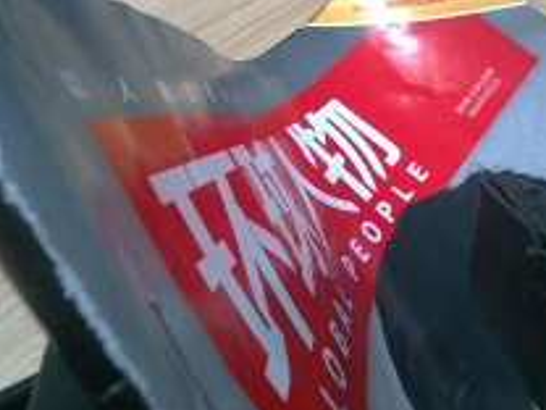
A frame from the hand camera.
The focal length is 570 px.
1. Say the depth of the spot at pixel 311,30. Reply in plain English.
The spot at pixel 311,30 lies at roughly 18 cm from the camera.
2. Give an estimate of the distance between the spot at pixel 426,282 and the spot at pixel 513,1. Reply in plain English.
The distance of the spot at pixel 426,282 from the spot at pixel 513,1 is about 10 cm.
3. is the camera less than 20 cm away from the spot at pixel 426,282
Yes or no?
yes
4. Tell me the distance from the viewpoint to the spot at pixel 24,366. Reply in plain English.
The spot at pixel 24,366 has a depth from the camera of 13 cm.
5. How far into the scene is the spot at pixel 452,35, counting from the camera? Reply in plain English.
The spot at pixel 452,35 sits 18 cm from the camera.
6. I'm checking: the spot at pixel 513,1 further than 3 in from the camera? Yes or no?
yes
